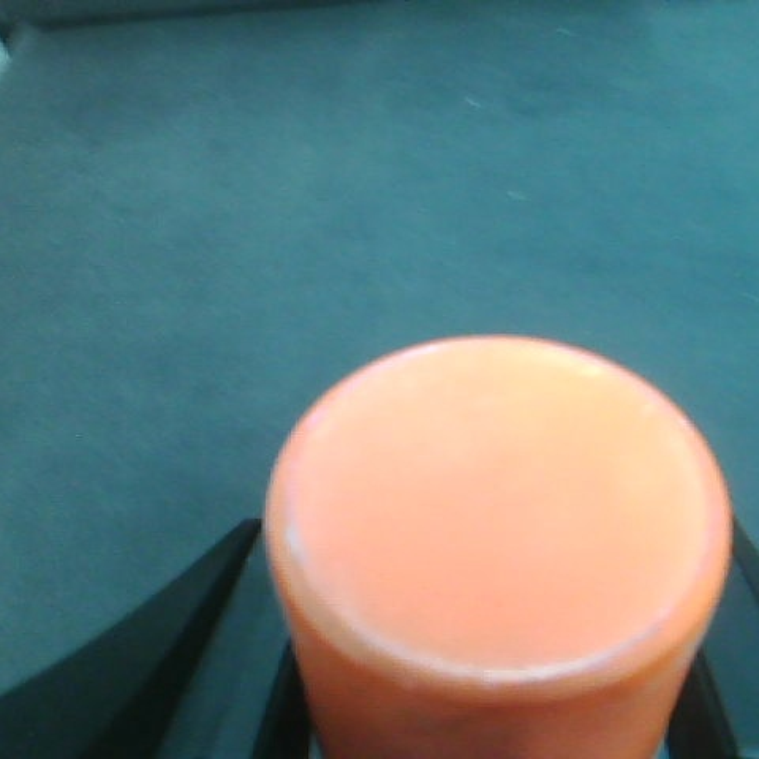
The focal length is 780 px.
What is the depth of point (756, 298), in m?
0.476
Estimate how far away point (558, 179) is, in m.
0.556
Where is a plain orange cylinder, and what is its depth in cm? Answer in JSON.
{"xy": [498, 521], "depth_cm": 8.1}
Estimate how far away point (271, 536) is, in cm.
8.1
